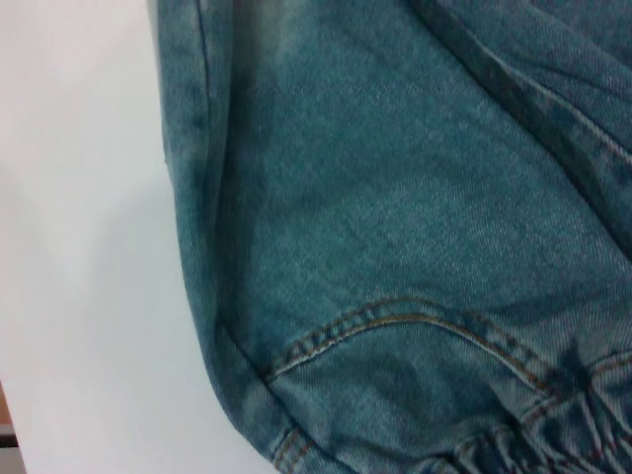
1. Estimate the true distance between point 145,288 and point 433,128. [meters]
~0.161 meters
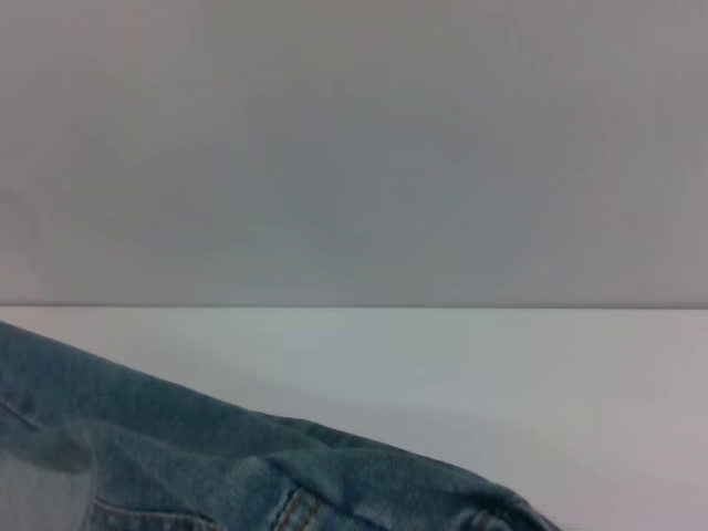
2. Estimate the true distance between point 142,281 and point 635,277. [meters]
~0.386 meters
